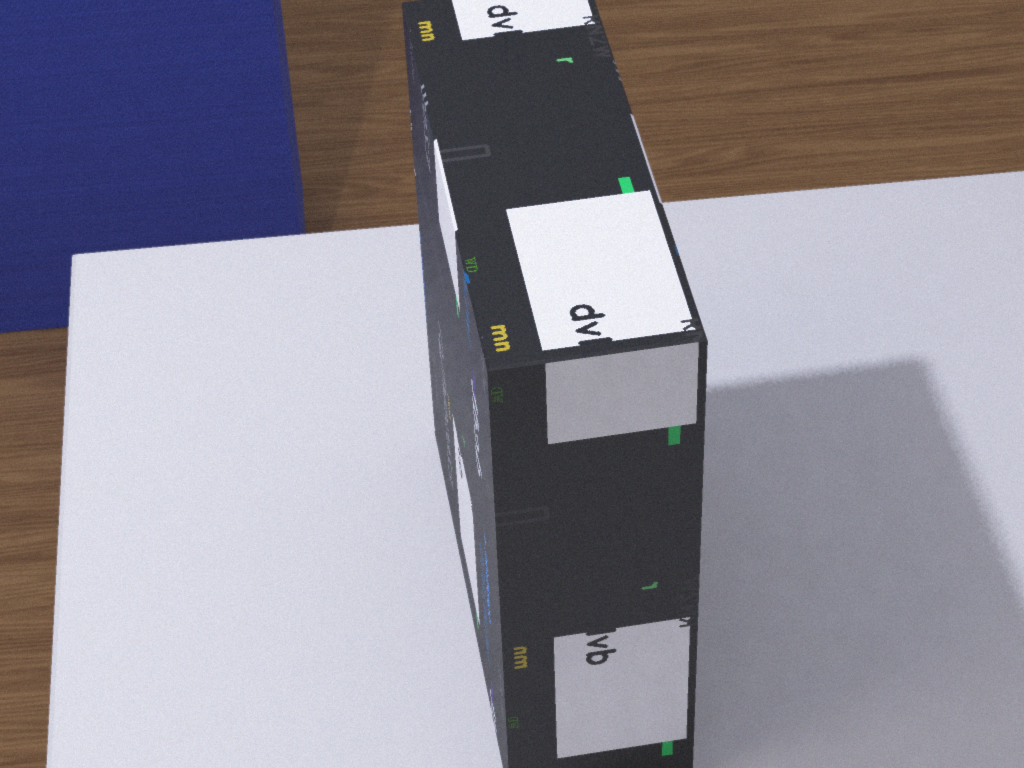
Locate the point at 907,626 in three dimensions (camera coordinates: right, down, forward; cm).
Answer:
(13.2, 8.1, 80.0)

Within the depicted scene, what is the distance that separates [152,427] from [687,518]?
27.4cm

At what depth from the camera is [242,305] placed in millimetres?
925

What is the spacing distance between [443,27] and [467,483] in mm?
140

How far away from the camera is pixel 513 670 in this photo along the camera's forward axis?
707 mm

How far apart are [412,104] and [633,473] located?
16.1 centimetres

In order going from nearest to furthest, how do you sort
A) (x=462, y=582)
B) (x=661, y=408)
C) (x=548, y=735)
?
(x=661, y=408) < (x=548, y=735) < (x=462, y=582)

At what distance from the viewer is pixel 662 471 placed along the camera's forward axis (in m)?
0.66

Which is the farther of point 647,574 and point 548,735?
point 548,735

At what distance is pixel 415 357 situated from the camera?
90.1 centimetres

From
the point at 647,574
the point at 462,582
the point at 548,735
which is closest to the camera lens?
the point at 647,574

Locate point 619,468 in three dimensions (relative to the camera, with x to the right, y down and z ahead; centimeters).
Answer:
(2.9, 2.3, 65.4)

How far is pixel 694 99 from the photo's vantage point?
8.010 feet

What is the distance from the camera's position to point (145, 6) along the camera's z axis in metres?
1.98

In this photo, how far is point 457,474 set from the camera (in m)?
0.78

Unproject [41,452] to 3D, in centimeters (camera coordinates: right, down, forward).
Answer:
(-41.3, 6.0, 211.0)

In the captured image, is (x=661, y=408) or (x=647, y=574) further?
(x=647, y=574)

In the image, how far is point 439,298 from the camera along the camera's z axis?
75.3 cm

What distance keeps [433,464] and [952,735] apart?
0.21m

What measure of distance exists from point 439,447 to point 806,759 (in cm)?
17.9

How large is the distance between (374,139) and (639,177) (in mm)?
1756

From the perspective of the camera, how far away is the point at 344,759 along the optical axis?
0.77 meters
